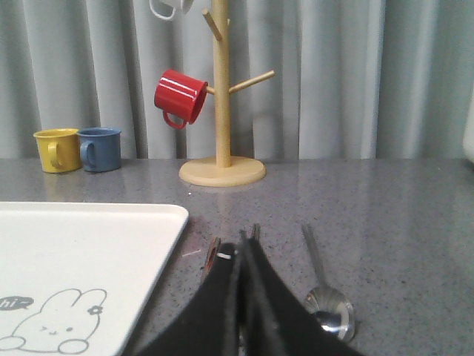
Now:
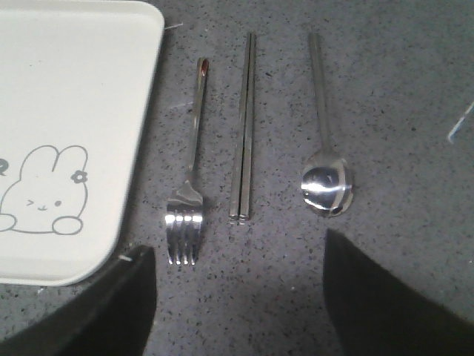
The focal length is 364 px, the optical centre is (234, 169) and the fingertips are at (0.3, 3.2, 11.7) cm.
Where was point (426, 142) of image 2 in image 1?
[418, 290]
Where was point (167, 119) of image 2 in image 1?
[181, 273]
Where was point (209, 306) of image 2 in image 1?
out of view
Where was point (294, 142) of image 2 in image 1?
[295, 289]
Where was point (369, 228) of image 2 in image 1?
[377, 354]
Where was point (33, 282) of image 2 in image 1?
out of view
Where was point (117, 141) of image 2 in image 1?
[135, 286]
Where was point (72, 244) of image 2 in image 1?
out of view
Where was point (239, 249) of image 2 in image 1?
out of view
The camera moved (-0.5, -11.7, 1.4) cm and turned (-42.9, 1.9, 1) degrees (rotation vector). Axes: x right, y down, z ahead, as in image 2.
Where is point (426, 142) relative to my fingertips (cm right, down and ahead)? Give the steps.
In image 1: (418, 290)
Lens distortion: small
Without the rotation = (418, 290) rotated by (42.9, -1.9, -1) degrees = (410, 0)
Disparity in y = 0 − 142 = -142 px
Pixels from centre = 0 − 169 = -169 px
Depth = (focal length × move down − pixels from centre × move ahead) ÷ disparity = (364 × (-11.7) − (-169) × 1.4) ÷ (-142) = (-4258.8 − (-236.6)) ÷ (-142) = -4022.2 ÷ (-142) = 28.3 cm
Right of the camera = (x − centre x) × depth ÷ focal length = (426 − 234) × 28.3 ÷ 364 = 14.9 cm
Down from the camera = (y − centre y) × depth ÷ focal length = (142 − 169) × 28.3 ÷ 364 = -2.1 cm
From the fingertips = (right, down, depth) − fingertips = (14.9, -2.1, 28.3) − (0.3, 3.2, 11.7) = (14.6, -5.3, 16.6) cm
Between the fingers? no
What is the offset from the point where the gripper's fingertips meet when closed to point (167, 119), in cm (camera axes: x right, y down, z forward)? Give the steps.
In image 1: (181, 273)
Lens distortion: small
Without the rotation = (181, 273) rotated by (42.9, -1.9, -1) degrees = (163, -15)
Disparity in y = -15 − 119 = -134 px
Pixels from centre = -15 − 169 = -184 px
Depth = (focal length × move down − pixels from centre × move ahead) ÷ disparity = (364 × (-11.7) − (-184) × 1.4) ÷ (-134) = (-4258.8 − (-257.6)) ÷ (-134) = -4001.2 ÷ (-134) = 29.9 cm
Right of the camera = (x − centre x) × depth ÷ focal length = (167 − 234) × 29.9 ÷ 364 = -5.5 cm
Down from the camera = (y − centre y) × depth ÷ focal length = (119 − 169) × 29.9 ÷ 364 = -4.1 cm
From the fingertips = (right, down, depth) − fingertips = (-5.5, -4.1, 29.9) − (0.3, 3.2, 11.7) = (-5.8, -7.3, 18.2) cm
Between the fingers? no
